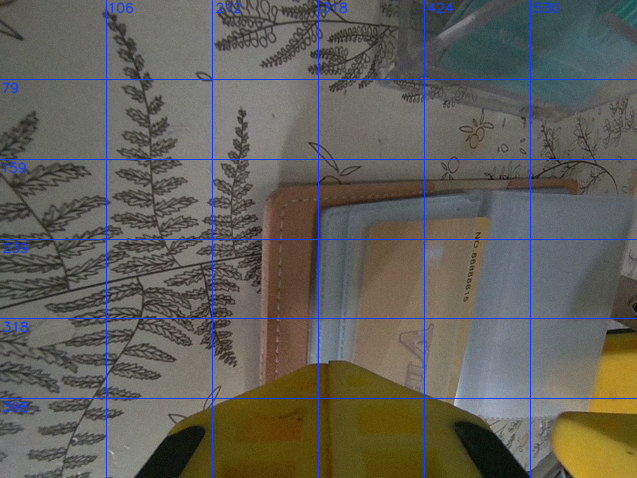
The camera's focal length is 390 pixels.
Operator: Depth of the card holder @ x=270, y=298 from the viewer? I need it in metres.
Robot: The card holder @ x=270, y=298 sits about 0.093 m away.
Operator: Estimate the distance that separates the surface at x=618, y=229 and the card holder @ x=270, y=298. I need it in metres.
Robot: Close to 0.139 m.
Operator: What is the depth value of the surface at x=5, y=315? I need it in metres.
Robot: It's about 0.068 m away.
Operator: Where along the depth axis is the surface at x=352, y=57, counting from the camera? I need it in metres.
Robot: 0.097 m, roughly.
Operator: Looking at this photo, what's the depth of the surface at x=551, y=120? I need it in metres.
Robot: Estimated at 0.157 m.
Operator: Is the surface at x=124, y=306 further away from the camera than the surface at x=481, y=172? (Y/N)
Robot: N.
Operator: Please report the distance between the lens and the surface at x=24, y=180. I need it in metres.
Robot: About 0.065 m.
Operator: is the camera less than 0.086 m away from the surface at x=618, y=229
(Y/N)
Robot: N.
